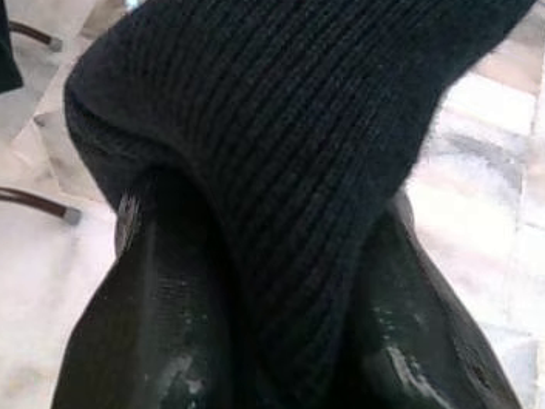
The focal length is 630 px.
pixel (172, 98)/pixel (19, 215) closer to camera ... Pixel (172, 98).
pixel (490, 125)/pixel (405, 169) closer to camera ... Pixel (405, 169).
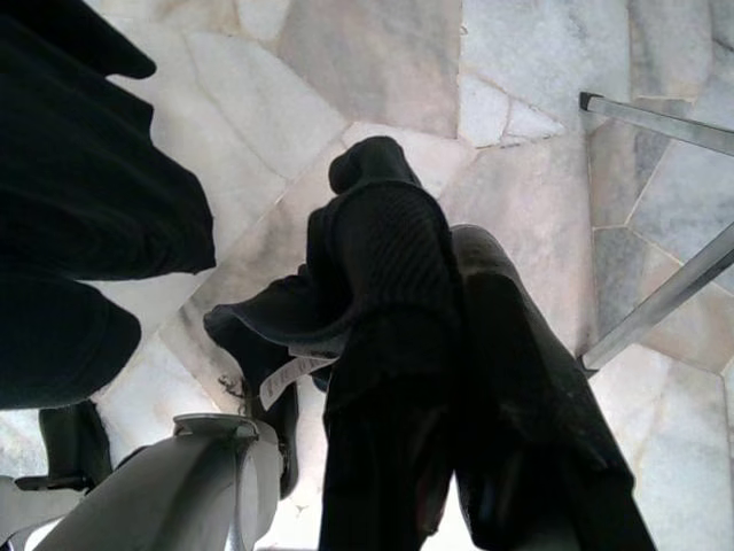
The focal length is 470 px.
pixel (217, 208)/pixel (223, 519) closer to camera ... Pixel (223, 519).
